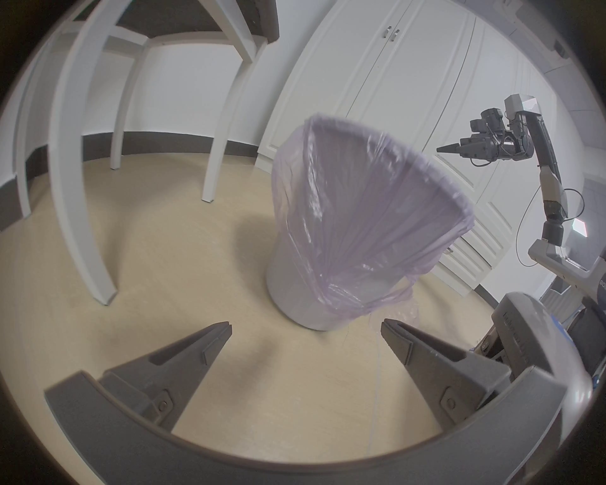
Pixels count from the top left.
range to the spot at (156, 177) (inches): 14
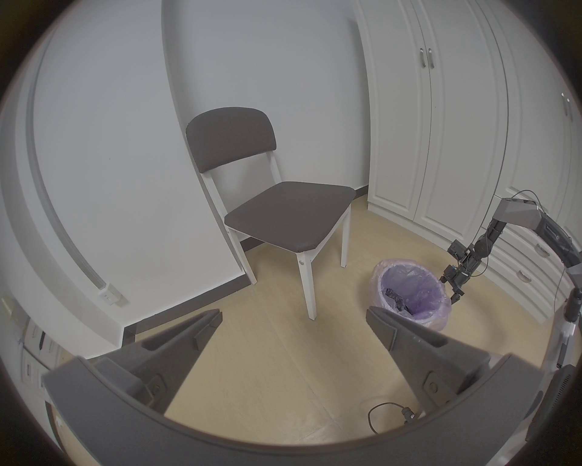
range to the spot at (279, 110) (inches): 29
